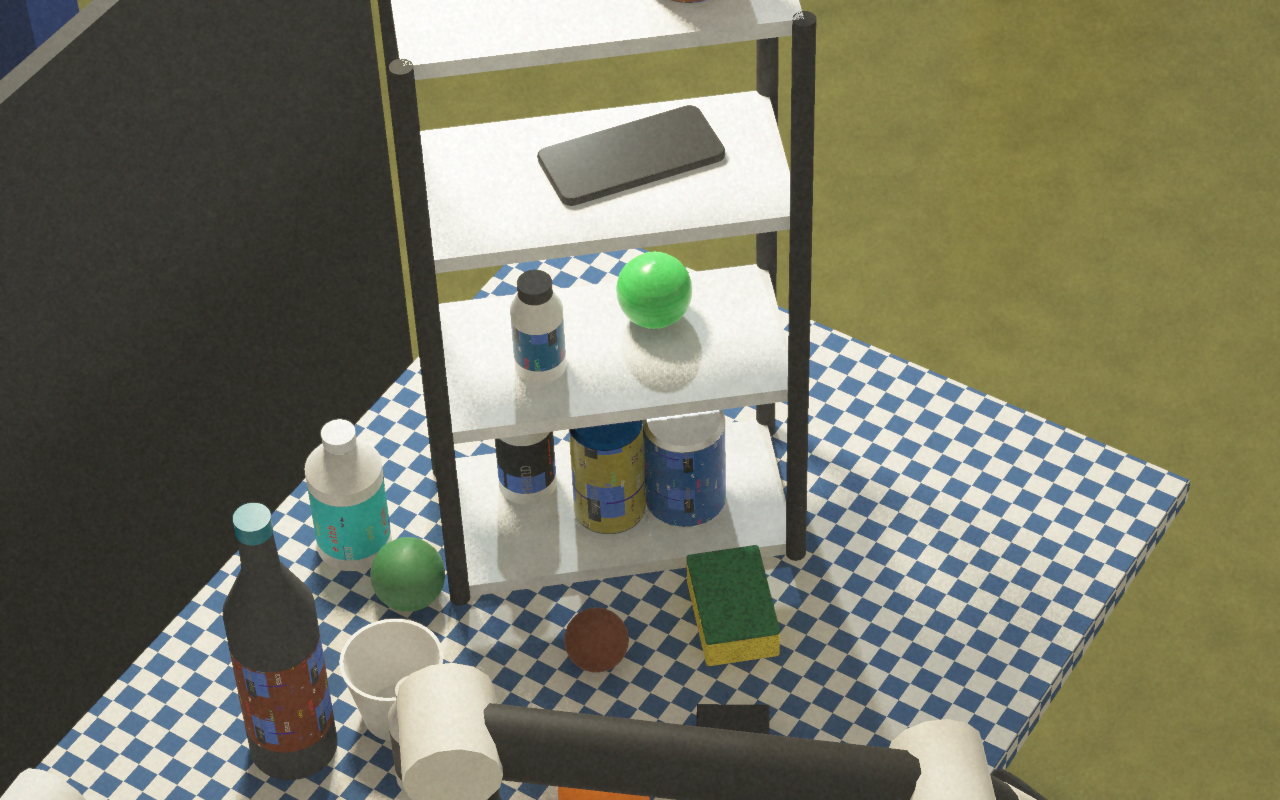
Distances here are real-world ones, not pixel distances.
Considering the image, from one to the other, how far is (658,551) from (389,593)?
248mm

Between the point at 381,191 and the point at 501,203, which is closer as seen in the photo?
the point at 501,203

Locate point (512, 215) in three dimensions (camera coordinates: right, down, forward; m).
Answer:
(-0.103, -0.149, 2.453)

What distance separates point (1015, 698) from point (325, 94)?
0.940 meters

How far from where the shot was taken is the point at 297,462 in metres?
3.272

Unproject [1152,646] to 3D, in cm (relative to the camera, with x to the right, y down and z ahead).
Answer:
(58.9, 28.3, 348.2)

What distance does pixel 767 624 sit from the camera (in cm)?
265.2

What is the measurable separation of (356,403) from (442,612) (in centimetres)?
66.0

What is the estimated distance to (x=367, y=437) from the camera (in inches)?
112.82

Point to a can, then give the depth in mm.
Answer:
(608, 476), 2693 mm

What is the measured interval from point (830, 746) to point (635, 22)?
56.9 cm

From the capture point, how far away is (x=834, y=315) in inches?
151.92

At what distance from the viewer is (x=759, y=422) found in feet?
9.324

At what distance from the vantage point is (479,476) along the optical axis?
9.213ft

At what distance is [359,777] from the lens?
2597 millimetres

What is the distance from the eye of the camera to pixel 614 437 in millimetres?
2672

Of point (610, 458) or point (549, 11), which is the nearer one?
point (549, 11)

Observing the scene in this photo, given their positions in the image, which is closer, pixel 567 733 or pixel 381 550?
pixel 567 733
